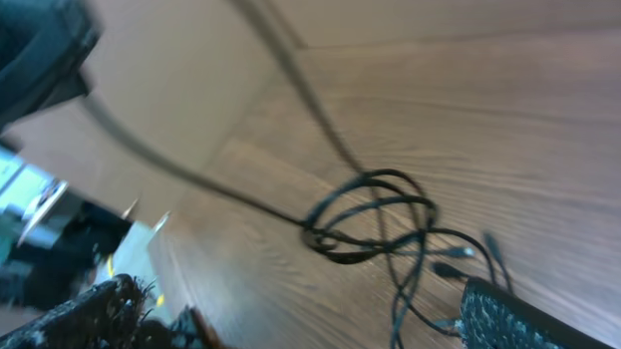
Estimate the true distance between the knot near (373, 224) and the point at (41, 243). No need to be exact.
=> I'd say 138 inches.
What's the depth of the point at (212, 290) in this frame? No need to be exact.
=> The point at (212, 290) sits about 26 inches away.
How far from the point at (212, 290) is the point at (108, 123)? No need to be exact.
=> The distance is about 21 inches.
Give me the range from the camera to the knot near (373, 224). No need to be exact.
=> The depth is 20 inches.
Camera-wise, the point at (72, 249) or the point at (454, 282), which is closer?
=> The point at (454, 282) is closest.
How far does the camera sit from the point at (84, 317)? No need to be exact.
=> It's roughly 3 inches from the lens.
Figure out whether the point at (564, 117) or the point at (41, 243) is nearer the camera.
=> The point at (564, 117) is nearer the lens.
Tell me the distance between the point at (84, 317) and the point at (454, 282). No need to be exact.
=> Roughly 16 inches in a straight line.
